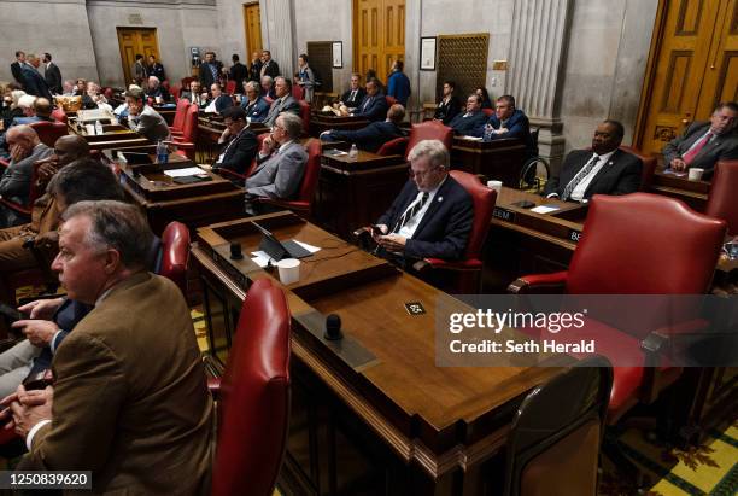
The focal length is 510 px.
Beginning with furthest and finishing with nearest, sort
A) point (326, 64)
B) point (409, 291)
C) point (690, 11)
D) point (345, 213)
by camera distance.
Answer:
1. point (326, 64)
2. point (690, 11)
3. point (345, 213)
4. point (409, 291)

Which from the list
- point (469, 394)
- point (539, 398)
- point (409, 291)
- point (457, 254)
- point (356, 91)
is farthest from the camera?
point (356, 91)

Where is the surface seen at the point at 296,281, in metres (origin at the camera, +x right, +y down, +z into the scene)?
(-0.29, 0.13, 2.02)

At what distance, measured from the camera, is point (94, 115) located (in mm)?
6328

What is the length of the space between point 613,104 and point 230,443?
21.0 ft

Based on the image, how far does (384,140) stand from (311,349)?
4.01 metres

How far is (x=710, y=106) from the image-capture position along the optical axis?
5.43 meters

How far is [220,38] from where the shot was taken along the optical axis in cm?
1505

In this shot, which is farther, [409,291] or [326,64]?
[326,64]

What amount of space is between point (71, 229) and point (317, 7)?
10580 mm

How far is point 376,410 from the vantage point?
138cm

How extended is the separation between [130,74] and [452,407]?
1584 centimetres

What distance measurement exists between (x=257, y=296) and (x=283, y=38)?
1152cm

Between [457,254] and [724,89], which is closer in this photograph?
[457,254]

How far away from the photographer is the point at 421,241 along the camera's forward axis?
2.69 metres

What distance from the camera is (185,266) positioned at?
6.49 feet

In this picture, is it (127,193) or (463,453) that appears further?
(127,193)

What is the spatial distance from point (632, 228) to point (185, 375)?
1.87 m

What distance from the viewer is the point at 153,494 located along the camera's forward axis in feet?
4.13

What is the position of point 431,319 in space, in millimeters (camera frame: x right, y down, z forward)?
(229, 262, 1862)

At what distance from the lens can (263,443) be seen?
1114 millimetres

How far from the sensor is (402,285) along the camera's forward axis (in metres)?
2.13

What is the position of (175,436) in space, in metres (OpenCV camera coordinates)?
(-0.49, 0.47, 1.27)
